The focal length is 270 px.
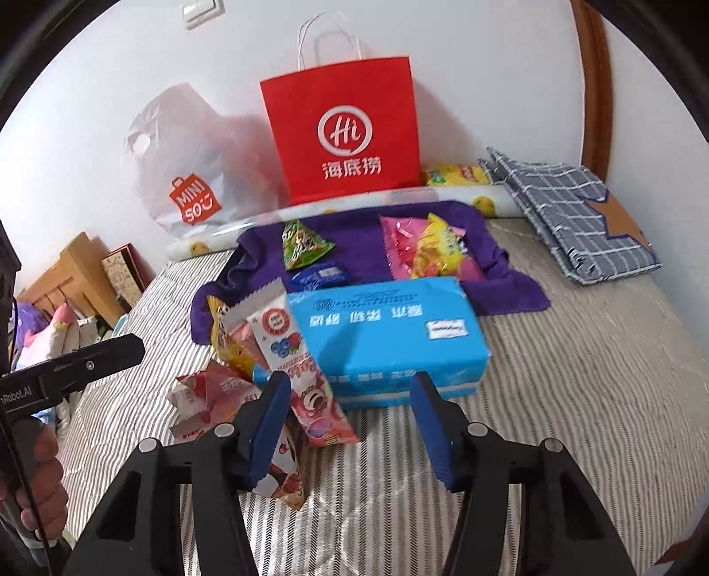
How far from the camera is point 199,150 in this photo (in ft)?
1.093

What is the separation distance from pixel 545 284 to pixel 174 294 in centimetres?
53.1

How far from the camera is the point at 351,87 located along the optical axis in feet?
1.002

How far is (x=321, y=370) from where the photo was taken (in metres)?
0.165

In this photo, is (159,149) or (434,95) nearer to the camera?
(159,149)

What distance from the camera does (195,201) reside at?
405 mm

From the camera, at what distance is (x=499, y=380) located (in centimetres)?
19.4

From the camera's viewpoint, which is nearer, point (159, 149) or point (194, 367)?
point (194, 367)

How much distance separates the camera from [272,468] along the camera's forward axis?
13.3cm

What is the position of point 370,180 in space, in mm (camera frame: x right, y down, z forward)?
(34, -209, 415)

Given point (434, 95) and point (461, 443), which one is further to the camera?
point (434, 95)

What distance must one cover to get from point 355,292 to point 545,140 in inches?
23.32

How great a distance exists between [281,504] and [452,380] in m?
0.147

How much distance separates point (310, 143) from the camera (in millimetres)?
377

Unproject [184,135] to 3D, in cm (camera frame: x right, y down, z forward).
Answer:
(-26.0, -27.1, 30.6)

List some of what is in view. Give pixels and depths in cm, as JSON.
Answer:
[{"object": "pink berry packet", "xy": [305, 377], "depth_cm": 14.4}]

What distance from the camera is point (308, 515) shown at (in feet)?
0.465

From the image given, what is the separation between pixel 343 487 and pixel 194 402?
0.144 meters
